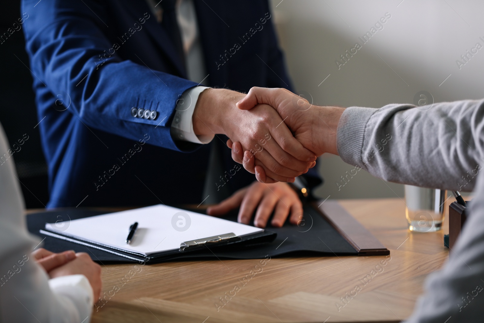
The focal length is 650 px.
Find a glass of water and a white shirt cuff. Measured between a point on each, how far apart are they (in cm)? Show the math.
Glass of water: at (424, 208), depth ≈ 105.9 cm
White shirt cuff: at (186, 117), depth ≈ 114.2 cm
Offset in the image plane ≈ 42.1 cm
Depth offset = 114.2 − 105.9 = 8.3 cm
Straight-line distance = √(offset in the image plane² + depth offset²) = √(42.1² + 8.3²) = 42.9 cm
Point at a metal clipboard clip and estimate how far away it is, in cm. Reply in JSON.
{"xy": [207, 241], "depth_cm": 94.7}
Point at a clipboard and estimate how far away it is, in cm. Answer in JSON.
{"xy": [156, 230], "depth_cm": 100.6}
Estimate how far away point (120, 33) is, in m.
1.36
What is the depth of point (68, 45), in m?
1.25
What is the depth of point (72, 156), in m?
1.38
